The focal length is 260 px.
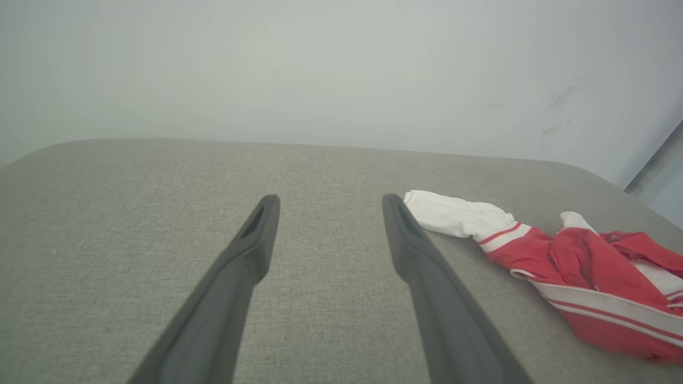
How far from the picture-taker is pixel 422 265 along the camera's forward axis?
0.234 ft

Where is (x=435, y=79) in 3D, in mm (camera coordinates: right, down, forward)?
(224, -241, 599)

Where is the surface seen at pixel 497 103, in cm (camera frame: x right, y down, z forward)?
(40.2, -20.3, 65.1)

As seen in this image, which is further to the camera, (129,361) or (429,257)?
(129,361)

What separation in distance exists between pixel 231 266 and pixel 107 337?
0.189 meters

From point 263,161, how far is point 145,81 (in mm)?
358

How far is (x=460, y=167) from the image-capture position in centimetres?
45.9

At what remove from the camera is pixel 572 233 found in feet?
0.809

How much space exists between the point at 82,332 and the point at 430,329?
24.4 centimetres

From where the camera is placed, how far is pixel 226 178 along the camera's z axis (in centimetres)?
33.9

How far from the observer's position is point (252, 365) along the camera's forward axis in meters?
0.175

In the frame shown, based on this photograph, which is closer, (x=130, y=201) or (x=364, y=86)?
(x=130, y=201)

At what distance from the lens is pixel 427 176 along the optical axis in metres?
0.411

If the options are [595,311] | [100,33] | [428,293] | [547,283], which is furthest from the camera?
[100,33]

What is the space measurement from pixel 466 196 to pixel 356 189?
161mm

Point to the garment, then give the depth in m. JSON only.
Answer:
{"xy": [576, 266], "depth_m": 0.224}

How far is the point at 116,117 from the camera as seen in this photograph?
0.554m

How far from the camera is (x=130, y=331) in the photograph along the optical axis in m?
0.180
